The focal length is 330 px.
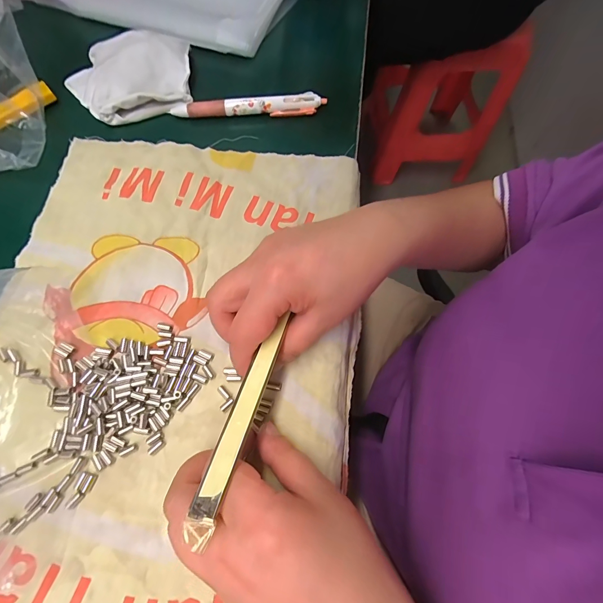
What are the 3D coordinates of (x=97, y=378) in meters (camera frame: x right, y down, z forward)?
(-0.139, 0.052, 0.224)

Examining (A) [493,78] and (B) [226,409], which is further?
(A) [493,78]

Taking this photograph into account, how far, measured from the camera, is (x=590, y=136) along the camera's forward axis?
1.325 m

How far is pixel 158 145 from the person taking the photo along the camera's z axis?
0.983 ft

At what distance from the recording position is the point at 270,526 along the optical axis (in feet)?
0.489

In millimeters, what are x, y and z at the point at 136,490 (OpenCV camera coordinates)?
(-103, 118, 206)

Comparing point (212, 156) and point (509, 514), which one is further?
point (212, 156)

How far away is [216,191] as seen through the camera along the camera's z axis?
0.934ft

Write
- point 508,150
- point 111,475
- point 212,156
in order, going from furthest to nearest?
1. point 508,150
2. point 212,156
3. point 111,475

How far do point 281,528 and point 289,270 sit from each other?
12.5 cm

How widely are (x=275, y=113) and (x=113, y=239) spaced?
185 mm

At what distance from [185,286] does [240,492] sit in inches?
6.02

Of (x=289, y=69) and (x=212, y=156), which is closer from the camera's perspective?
(x=212, y=156)

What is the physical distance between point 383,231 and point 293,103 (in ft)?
0.603

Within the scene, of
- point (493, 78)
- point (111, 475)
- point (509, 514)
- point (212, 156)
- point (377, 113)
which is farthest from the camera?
point (377, 113)

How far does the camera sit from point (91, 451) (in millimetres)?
210

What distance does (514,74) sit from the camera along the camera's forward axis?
0.902m

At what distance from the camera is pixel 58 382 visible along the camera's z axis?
0.225 m

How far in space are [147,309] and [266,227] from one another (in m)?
0.112

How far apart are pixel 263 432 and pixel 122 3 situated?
1.464ft

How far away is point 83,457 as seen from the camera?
0.685 feet

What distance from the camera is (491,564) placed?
0.180 metres

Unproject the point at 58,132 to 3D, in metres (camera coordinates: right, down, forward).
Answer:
(-0.222, -0.154, 0.301)
